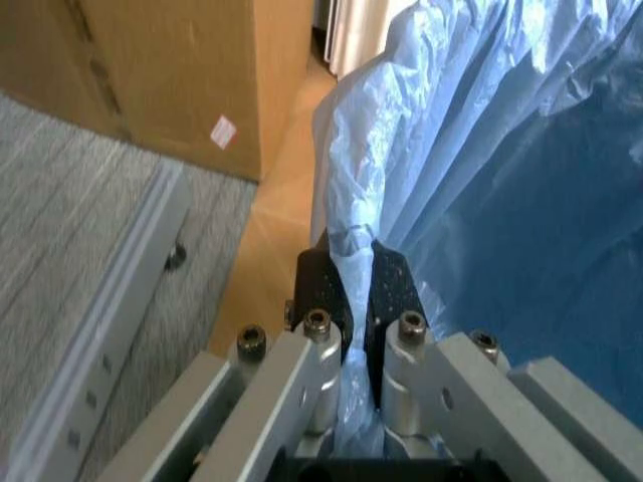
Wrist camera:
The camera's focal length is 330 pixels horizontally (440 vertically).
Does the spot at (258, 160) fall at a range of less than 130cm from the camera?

Yes

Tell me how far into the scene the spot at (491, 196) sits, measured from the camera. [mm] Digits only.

211

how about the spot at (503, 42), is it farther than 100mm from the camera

Yes

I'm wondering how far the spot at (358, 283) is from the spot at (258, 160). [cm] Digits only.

49

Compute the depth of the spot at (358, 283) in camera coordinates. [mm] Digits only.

103

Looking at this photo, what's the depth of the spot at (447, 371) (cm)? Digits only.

7

